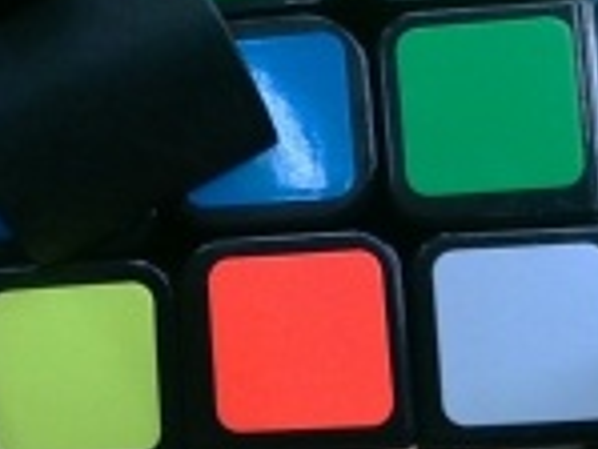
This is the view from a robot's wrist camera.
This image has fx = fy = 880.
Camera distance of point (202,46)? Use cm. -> 8.0 centimeters
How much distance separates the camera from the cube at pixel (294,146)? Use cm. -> 7.5 centimeters
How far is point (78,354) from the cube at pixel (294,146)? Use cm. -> 2.6 centimeters
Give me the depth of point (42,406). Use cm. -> 7.3 centimeters
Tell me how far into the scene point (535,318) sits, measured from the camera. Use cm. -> 7.5 centimeters
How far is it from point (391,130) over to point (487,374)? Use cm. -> 2.2 centimeters
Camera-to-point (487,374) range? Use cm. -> 7.5 centimeters
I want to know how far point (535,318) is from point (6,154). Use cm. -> 5.0 centimeters
